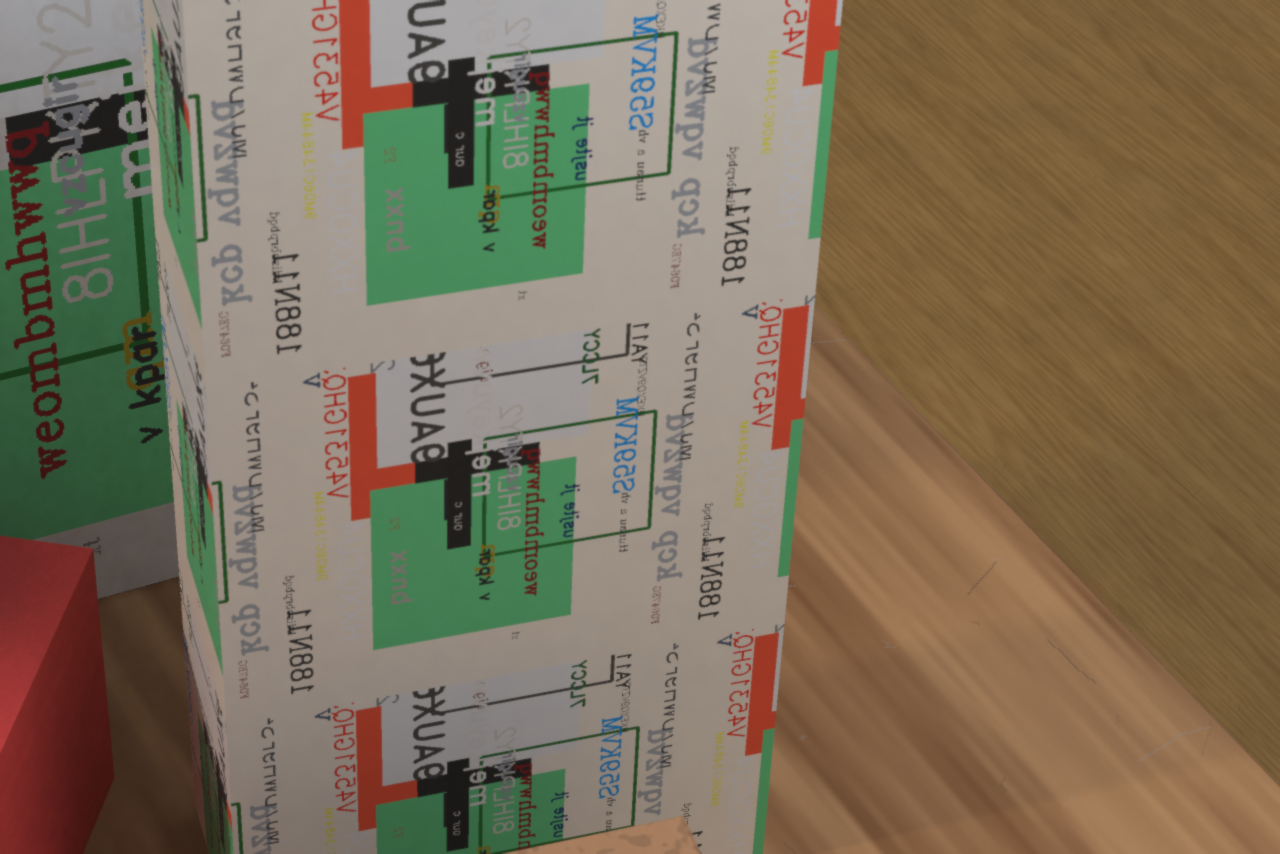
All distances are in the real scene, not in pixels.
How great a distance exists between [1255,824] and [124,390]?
0.668 feet

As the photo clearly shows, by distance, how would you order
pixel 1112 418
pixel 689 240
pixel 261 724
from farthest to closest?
pixel 1112 418 → pixel 261 724 → pixel 689 240

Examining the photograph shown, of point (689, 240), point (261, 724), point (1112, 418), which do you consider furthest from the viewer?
point (1112, 418)

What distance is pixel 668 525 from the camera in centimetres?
45.5

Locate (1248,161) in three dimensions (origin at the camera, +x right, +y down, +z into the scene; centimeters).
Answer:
(46.1, -20.1, 235.7)

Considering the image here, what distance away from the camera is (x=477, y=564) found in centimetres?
44.8

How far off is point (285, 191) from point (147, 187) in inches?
4.38

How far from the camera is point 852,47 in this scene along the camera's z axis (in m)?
2.46

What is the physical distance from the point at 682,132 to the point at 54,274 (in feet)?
0.46

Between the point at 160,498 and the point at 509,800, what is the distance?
0.329ft

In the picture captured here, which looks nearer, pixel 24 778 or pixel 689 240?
pixel 689 240

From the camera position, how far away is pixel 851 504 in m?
0.58

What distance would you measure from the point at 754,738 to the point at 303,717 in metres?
0.07

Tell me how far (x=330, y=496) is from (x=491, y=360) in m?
0.03

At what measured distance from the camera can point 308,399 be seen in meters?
0.42

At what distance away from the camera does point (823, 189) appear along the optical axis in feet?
1.39

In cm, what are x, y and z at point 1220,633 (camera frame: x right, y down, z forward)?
(36.2, 12.9, 194.1)

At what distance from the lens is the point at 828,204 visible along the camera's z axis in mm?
2290

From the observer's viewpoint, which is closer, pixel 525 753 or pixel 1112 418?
pixel 525 753

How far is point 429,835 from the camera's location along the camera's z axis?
0.48 metres

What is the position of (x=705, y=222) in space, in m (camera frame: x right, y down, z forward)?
(0.009, -0.028, 0.422)

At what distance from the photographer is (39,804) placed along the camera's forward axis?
1.560 ft
